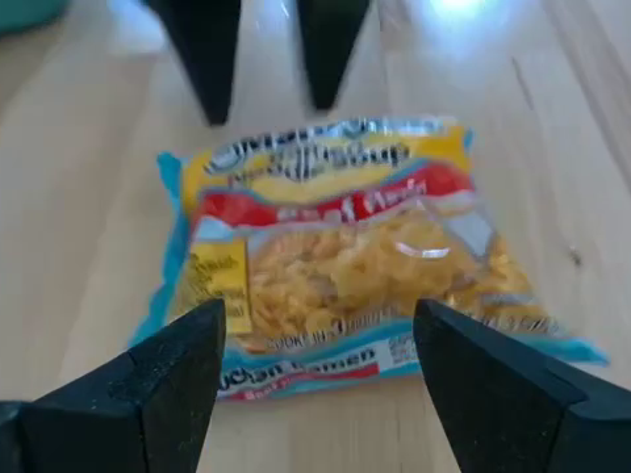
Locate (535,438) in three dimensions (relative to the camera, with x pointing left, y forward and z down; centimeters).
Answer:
(-3.3, 6.5, 3.0)

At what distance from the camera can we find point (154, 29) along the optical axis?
0.289 metres

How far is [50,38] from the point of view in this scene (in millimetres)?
294

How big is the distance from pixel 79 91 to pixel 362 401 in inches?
9.81

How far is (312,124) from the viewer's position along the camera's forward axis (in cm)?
22.8

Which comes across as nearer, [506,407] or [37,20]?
[506,407]

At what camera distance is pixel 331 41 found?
0.161m

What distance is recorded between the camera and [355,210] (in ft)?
0.493

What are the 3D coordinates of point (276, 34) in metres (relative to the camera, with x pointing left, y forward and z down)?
(0.025, 0.273, -0.130)

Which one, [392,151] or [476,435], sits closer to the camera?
[476,435]

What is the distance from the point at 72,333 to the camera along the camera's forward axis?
0.172m

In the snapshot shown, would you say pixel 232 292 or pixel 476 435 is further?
pixel 232 292

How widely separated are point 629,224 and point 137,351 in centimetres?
19.8

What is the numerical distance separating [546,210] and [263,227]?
4.89 inches

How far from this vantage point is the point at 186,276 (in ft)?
0.479

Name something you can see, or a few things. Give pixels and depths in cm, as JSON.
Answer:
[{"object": "packet", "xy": [347, 270], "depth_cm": 13.9}]

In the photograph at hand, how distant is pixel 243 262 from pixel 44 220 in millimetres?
131

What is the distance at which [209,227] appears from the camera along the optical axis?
152 mm
